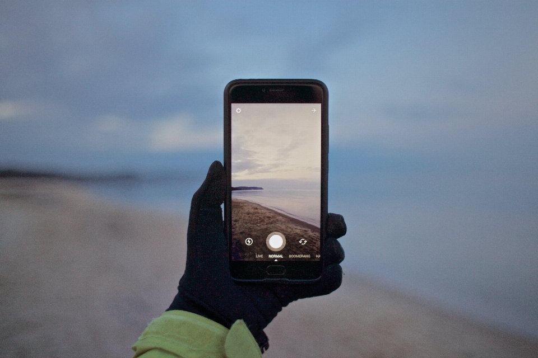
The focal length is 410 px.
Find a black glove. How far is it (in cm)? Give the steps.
Location: (215, 270)
Opposite edges: (188, 246), (326, 293)
Size in the image = sqrt((326 - 188)**2 + (293 - 246)**2) = 146 px
True size ~ 11.3 cm
Distance from the camera = focal length * true size / size in the image = 410 * 11.3 / 146 = 31.7 cm
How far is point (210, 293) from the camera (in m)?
0.30
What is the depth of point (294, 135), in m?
0.32
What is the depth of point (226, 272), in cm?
31.9
